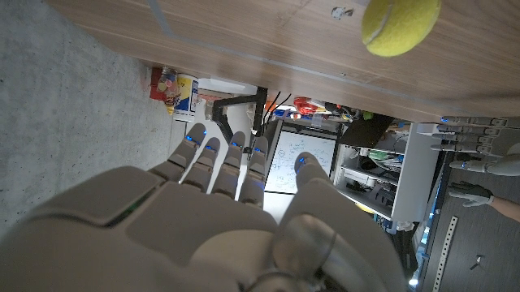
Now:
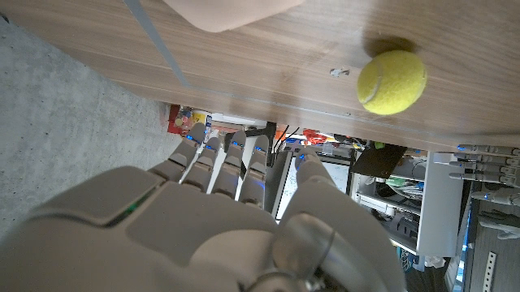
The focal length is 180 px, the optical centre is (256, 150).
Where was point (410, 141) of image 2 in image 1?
[398, 110]
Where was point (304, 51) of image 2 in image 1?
out of view
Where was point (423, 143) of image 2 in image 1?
[410, 112]
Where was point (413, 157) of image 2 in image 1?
[396, 132]
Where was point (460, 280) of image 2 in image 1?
[424, 242]
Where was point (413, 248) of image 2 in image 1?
[389, 215]
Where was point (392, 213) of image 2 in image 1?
[372, 184]
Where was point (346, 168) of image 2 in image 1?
[333, 142]
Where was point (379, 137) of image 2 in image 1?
[369, 105]
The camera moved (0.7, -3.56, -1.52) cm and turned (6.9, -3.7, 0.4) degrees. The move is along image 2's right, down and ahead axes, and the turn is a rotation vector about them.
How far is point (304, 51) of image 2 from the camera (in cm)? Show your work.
Match in image 1: out of view, so can't triangulate
Depth ≈ 23.4 cm
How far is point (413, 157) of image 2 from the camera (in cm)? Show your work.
Match in image 1: (396, 132)
Lens distortion: small
Without the rotation = (396, 132) rotated by (-6.9, 3.7, -0.4) degrees = (415, 152)
Disparity in y = 152 − 157 = -5 px, too small to triangulate
Depth ≈ 193.6 cm
